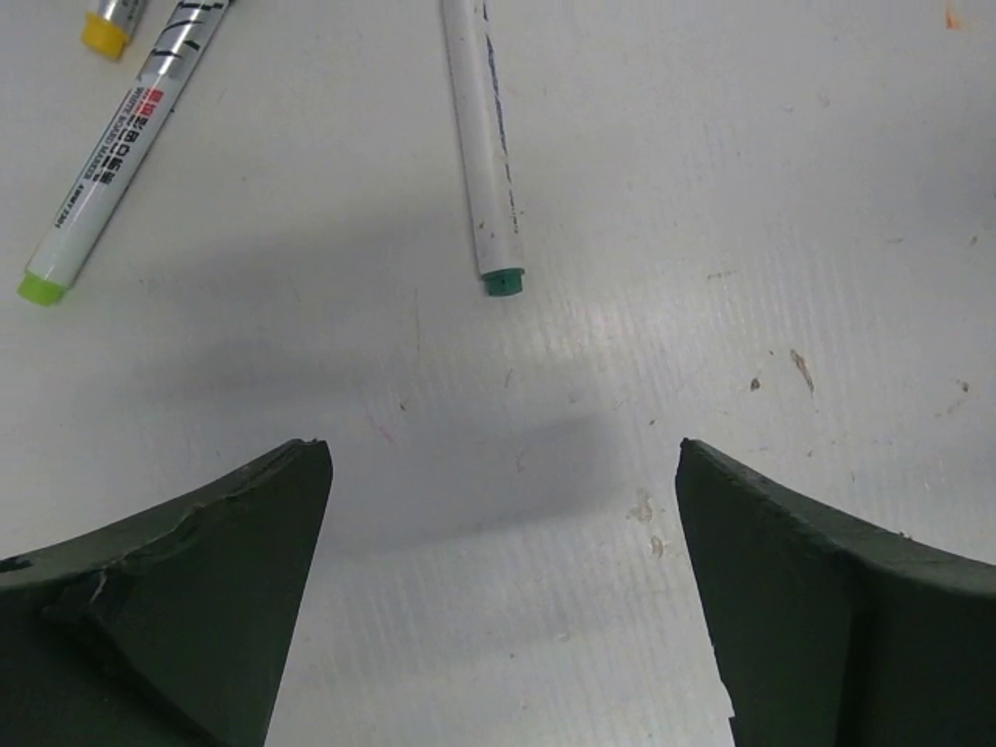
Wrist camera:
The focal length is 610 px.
Report fingertip-to-pen located at (84, 213) range.
Answer: Roughly 13.0 cm.
